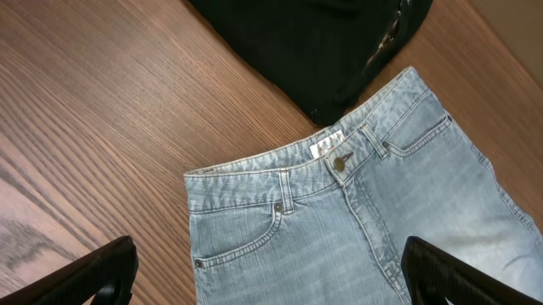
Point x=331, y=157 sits 13.4 inches from the camera.
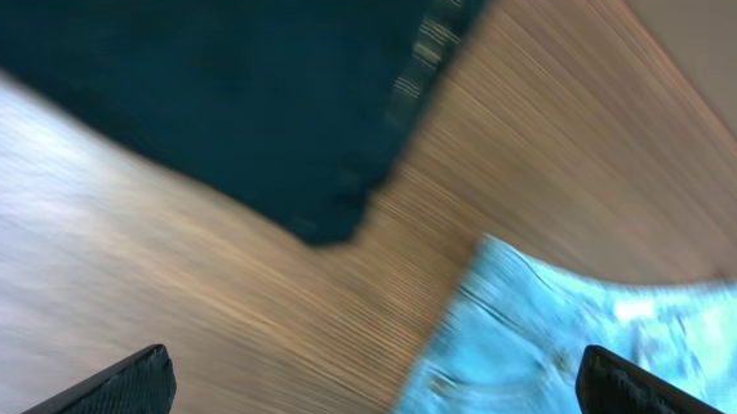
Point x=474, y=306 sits 10.8 inches from the camera.
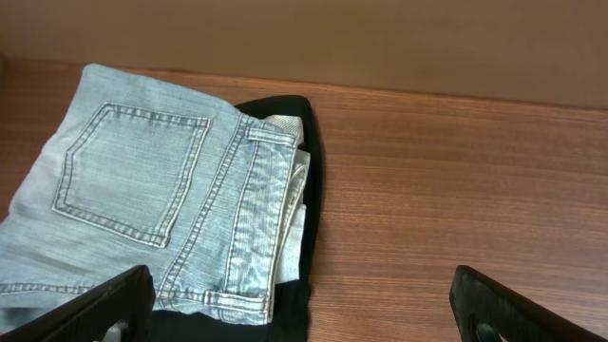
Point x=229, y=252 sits 10.0 inches from the camera.
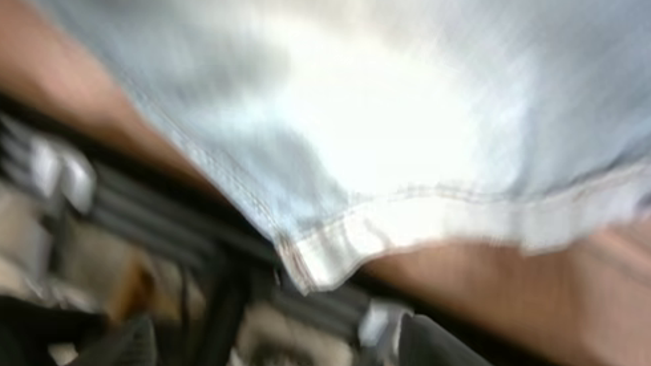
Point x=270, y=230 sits 10.0 inches from the camera.
